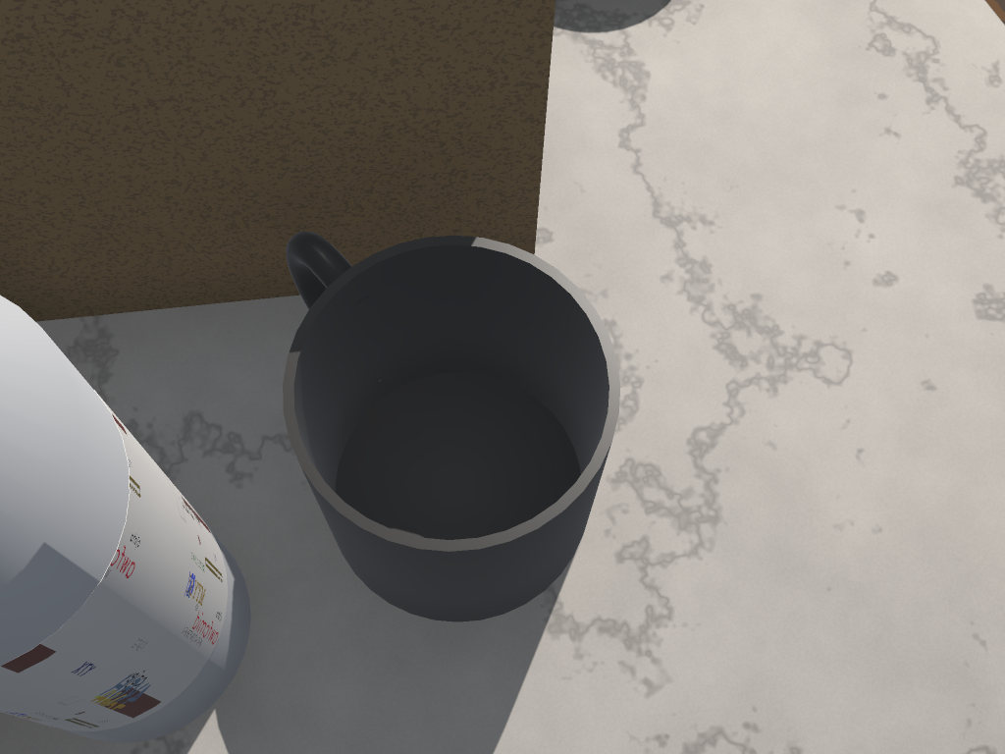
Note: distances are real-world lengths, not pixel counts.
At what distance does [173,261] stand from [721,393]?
19.7cm

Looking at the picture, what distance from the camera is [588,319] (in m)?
0.34

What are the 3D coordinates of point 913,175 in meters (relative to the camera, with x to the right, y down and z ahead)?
(0.159, -0.078, 0.473)

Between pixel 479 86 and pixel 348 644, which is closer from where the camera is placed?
pixel 479 86

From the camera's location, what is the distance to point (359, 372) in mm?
397

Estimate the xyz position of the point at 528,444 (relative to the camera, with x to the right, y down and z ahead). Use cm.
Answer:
(0.9, 2.3, 42.7)

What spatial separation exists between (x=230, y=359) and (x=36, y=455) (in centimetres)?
21.9

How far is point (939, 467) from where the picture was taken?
430mm

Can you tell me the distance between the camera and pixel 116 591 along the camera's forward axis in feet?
0.89

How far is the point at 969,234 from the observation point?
464 millimetres

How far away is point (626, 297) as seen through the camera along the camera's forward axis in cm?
45.2

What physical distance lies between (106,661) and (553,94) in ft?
0.94

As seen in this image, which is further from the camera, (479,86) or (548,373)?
(548,373)

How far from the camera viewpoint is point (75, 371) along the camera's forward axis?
0.821ft

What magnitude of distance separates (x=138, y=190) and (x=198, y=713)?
0.17 meters

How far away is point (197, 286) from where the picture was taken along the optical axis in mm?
435

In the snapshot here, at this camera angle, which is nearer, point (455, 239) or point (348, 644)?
point (455, 239)

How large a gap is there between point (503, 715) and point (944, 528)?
164mm

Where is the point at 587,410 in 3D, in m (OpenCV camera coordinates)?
(0.026, 0.011, 0.382)

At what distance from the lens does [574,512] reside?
1.101 ft

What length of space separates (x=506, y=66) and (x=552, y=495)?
0.15 metres
